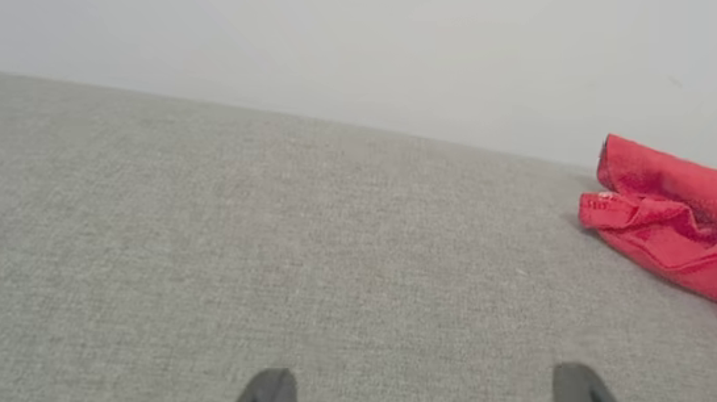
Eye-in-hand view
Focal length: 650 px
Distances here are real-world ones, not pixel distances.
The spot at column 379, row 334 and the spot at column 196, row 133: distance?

about 18.7 cm

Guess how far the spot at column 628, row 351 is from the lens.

about 23.1 cm

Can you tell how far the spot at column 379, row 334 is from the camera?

about 22.7 cm

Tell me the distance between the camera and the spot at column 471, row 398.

about 20.5 cm

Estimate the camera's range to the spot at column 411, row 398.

about 20.3 cm

